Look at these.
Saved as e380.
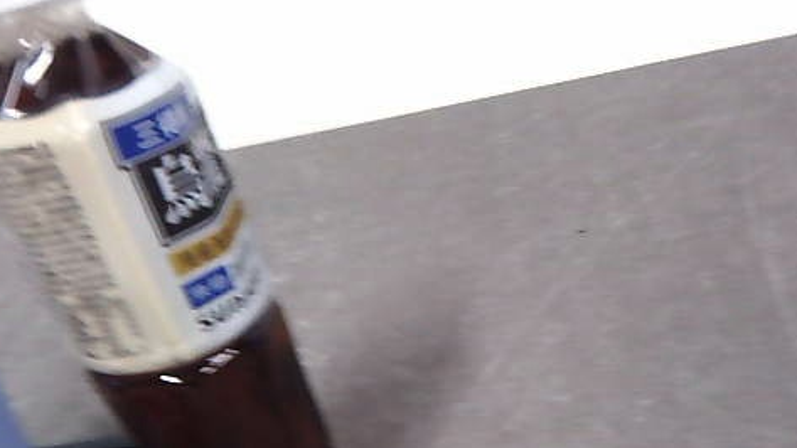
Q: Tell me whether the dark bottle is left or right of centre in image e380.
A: left
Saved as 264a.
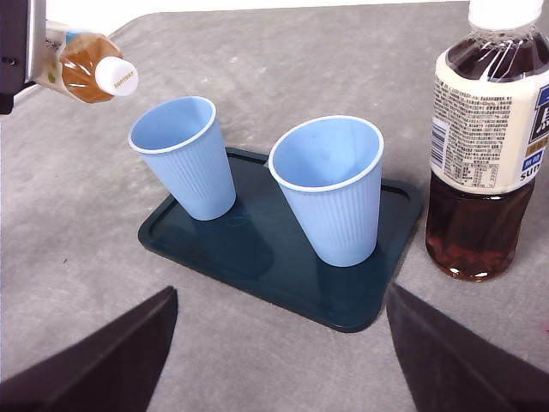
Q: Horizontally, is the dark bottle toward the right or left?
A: right
